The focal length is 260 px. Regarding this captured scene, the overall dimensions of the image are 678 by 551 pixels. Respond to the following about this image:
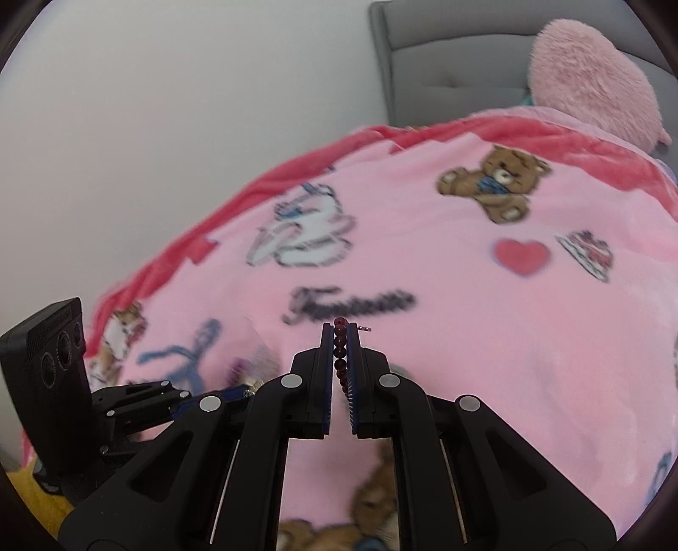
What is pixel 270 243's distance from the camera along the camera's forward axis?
0.443 m

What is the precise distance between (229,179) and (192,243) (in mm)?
273

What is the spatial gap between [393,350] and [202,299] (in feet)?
1.085

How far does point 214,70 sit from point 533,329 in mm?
924

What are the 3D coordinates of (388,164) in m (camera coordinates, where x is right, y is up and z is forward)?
(0.111, 0.224, 0.526)

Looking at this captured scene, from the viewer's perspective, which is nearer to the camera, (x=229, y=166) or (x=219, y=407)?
(x=219, y=407)

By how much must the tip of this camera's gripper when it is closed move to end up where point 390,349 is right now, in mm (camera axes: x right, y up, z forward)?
(54, -46, 124)

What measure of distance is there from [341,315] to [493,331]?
0.556 ft

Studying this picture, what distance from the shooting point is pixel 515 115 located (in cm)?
40.6

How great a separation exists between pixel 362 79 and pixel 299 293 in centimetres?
94.2

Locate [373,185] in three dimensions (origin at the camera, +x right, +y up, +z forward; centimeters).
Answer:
(7.2, 16.2, 49.0)

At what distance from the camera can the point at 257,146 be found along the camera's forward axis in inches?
29.18

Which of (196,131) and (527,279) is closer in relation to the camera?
(527,279)

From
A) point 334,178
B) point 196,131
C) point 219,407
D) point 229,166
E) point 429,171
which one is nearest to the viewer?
point 219,407

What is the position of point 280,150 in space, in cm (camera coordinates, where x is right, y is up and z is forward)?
(-18.8, 39.1, 79.3)

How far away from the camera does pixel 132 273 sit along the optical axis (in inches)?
20.52

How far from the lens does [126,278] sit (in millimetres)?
514

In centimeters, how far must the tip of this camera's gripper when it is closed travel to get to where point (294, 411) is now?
6.1

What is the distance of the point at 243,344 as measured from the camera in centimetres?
31.8

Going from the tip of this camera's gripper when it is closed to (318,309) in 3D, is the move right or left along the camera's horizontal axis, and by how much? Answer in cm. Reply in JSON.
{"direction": "left", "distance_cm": 2.4}

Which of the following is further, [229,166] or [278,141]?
[278,141]

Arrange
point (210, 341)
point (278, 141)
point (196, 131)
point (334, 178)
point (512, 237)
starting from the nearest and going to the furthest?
1. point (512, 237)
2. point (210, 341)
3. point (334, 178)
4. point (196, 131)
5. point (278, 141)

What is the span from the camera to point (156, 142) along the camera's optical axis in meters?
0.547

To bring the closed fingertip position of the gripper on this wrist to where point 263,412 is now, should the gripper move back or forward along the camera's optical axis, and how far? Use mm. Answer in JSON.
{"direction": "back", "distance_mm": 67}

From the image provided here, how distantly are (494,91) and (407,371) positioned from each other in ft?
2.664

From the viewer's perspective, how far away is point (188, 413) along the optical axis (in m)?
0.059

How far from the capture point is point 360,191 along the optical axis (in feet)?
1.594
